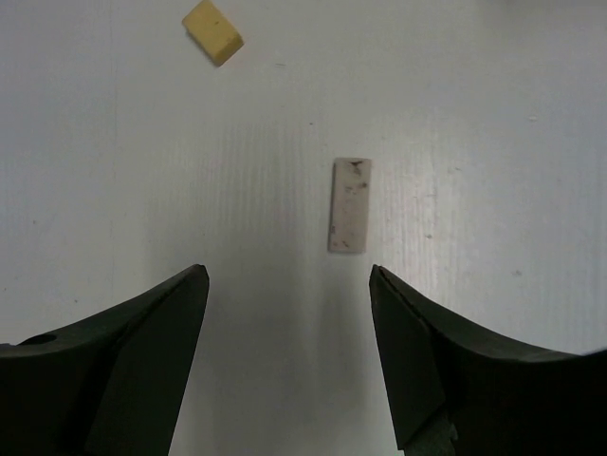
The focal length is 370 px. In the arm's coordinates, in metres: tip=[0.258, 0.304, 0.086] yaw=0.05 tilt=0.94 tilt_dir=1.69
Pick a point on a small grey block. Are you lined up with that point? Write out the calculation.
Small grey block: pixel (351, 171)
Going straight down, the gripper lands at: (304, 267)
Offset right in the picture ≈ 0.028 m
Offset up in the picture ≈ 0.056 m
Picture right, in the arm's axes = (cos(yaw), sin(yaw)) = (cos(0.05), sin(0.05)) = (0.999, 0.050)
Picture up, in the arm's axes = (-sin(yaw), cos(yaw)) = (-0.050, 0.999)
Move = offset right · picture right + offset up · picture up = 0.028 · (0.999, 0.050) + 0.056 · (-0.050, 0.999) = (0.025, 0.057) m
Goal = tip + move = (0.258, 0.304) + (0.025, 0.057) = (0.283, 0.361) m
Length of the move = √(0.025² + 0.057²) = 0.062 m
Lined up (within 0.02 m)? 0.062 ≥ 0.02, so no
